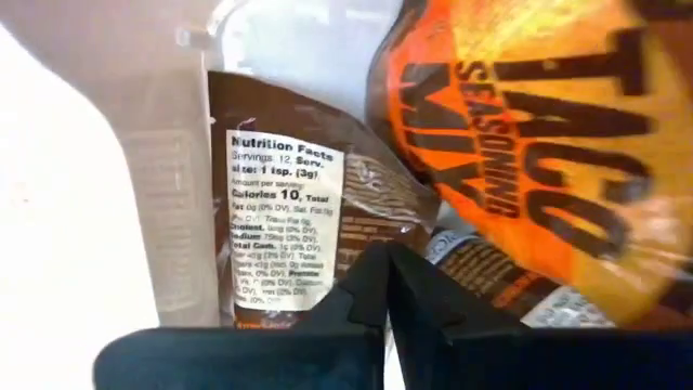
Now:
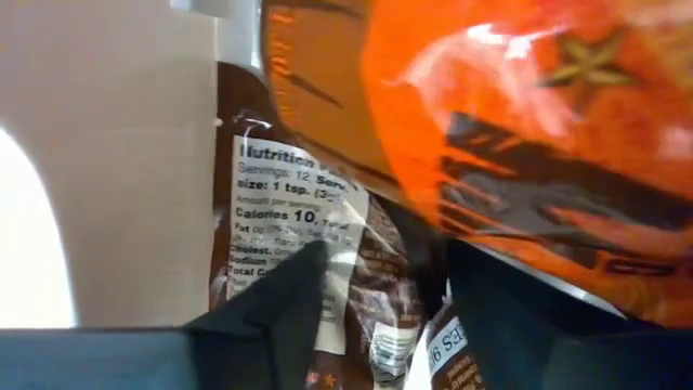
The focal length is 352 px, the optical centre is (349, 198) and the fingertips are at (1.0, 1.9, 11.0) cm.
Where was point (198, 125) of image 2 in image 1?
[194, 125]
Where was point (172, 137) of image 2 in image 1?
[172, 137]
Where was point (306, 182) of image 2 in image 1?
[288, 164]
